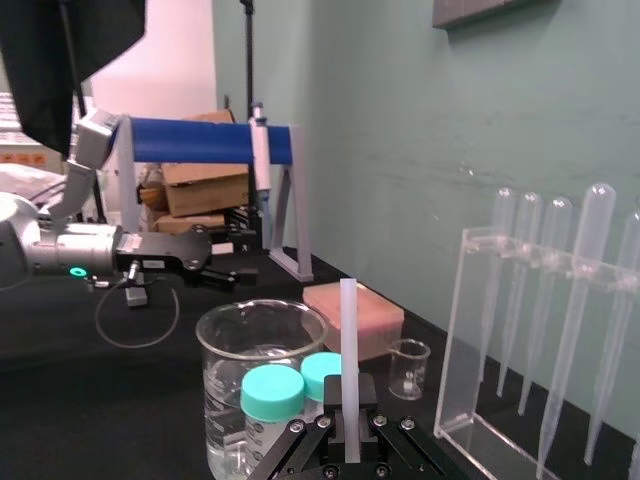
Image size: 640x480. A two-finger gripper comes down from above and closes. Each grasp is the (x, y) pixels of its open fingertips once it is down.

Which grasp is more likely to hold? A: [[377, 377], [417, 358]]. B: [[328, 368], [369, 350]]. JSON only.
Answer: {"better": "A", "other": "misses"}

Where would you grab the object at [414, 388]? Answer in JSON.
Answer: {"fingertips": [[367, 369], [446, 376]]}

